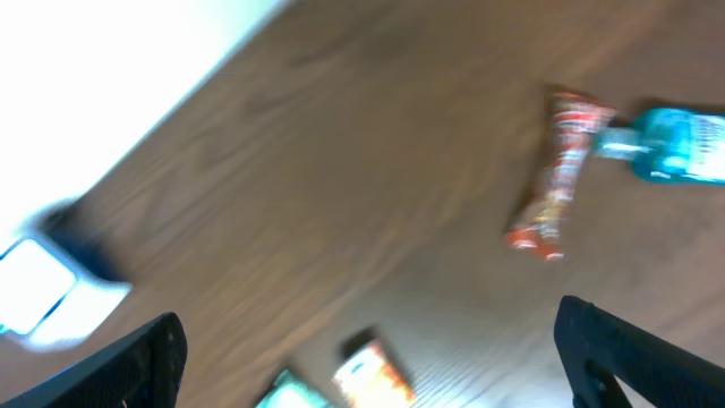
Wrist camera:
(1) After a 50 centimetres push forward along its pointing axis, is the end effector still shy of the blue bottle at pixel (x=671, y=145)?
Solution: Nope.
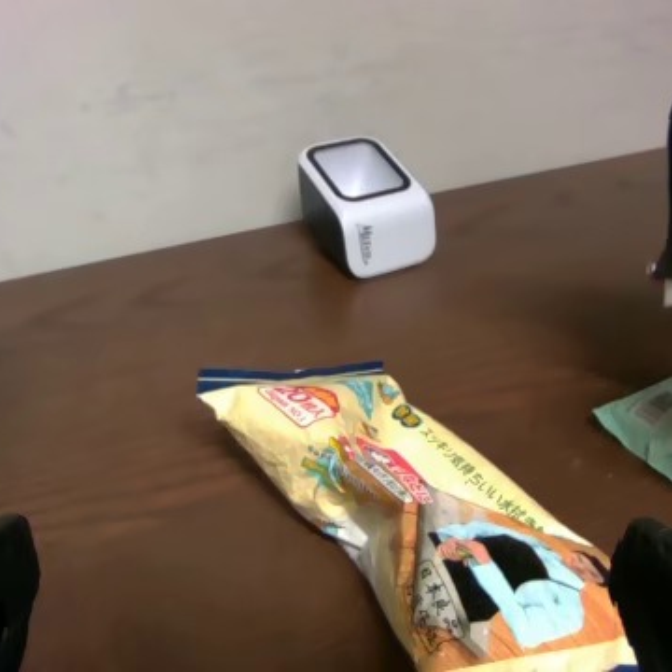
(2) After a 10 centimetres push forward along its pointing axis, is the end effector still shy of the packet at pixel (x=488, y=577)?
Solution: Nope.
